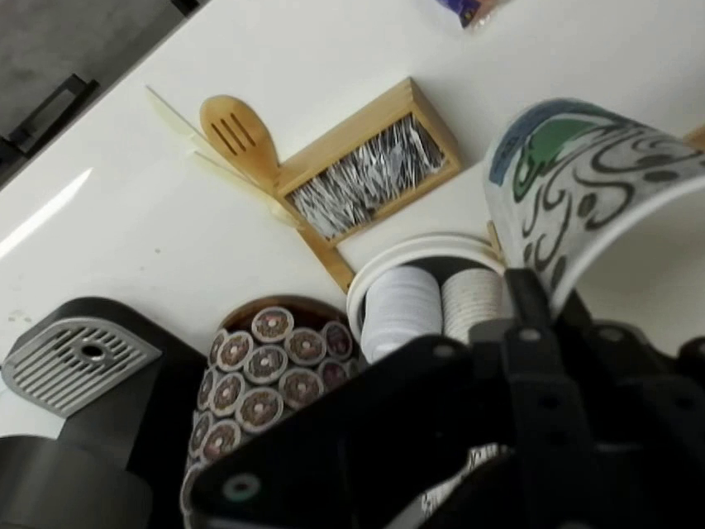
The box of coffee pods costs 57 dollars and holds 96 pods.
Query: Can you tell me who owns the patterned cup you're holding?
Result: I can't tell who owns the cup from this photo.
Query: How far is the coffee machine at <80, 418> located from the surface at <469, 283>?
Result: The real-world distance between the coffee machine at <80, 418> and the surface at <469, 283> is approximately 54 centimeters.
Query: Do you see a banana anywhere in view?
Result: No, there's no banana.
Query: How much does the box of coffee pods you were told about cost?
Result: 57 dollars
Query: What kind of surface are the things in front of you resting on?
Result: A white countertop
